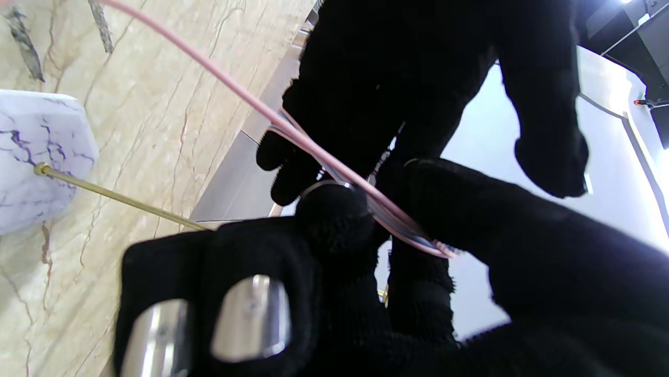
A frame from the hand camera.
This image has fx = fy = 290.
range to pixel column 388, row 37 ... 0.130 metres.
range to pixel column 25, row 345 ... 0.236 metres.
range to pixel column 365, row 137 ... 0.141 metres.
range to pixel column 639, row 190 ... 0.904 metres.
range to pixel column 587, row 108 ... 1.017 metres.
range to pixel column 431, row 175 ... 0.083 metres.
